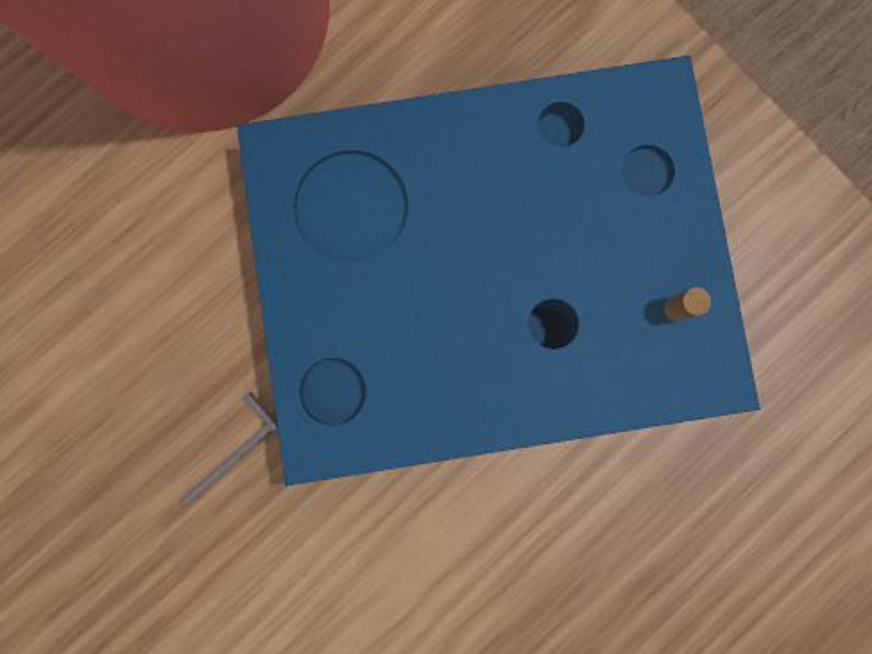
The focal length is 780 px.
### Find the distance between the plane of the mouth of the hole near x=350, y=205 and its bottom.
Approx. 0.5 centimeters.

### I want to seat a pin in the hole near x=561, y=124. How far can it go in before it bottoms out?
Approx. 1.3 centimeters.

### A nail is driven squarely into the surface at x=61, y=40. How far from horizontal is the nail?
Approx. 2°.

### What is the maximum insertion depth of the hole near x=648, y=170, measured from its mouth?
Approx. 0.5 centimeters.

